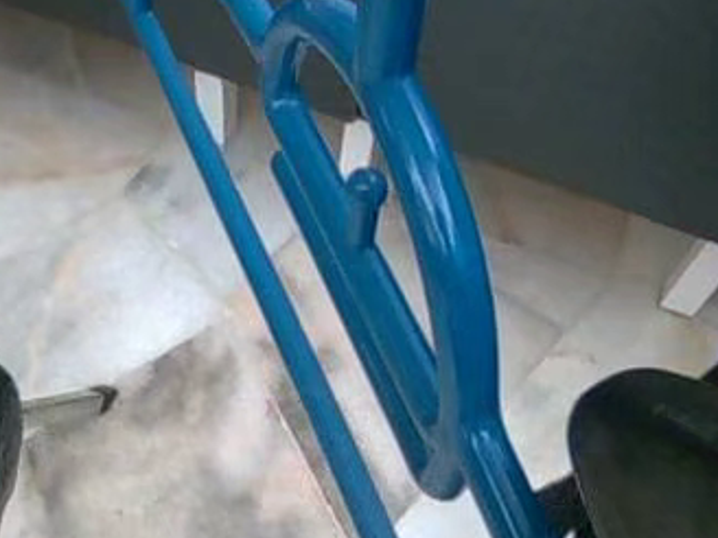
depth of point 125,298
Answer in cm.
about 95.4 centimeters
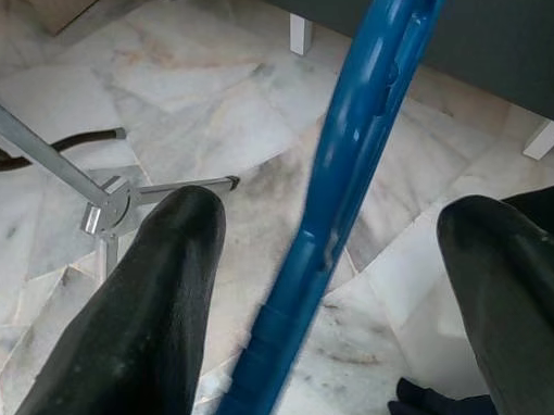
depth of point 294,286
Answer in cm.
about 9.1 centimeters
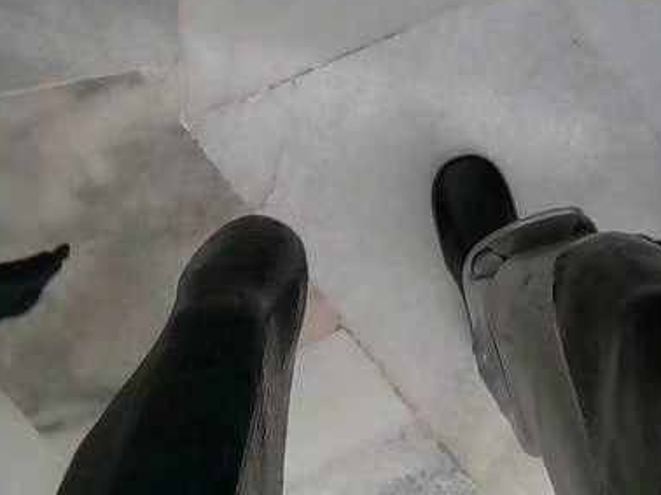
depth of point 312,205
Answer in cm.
about 63.4 centimeters
